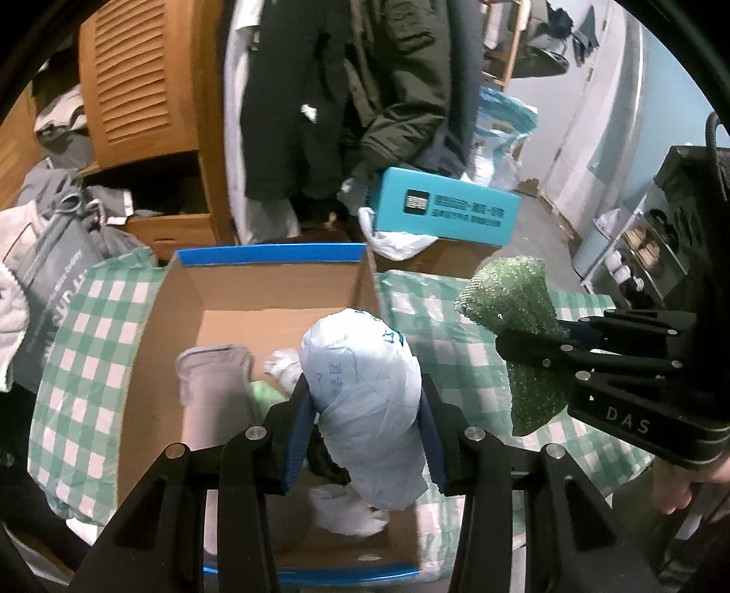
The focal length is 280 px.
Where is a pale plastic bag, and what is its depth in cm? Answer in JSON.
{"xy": [361, 369], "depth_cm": 9.7}
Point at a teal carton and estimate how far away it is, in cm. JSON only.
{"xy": [416, 202], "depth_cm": 53.4}
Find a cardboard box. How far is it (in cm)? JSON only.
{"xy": [257, 297], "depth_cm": 34.1}
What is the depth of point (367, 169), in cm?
50.2
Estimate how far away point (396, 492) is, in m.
0.100
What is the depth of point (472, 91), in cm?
39.1
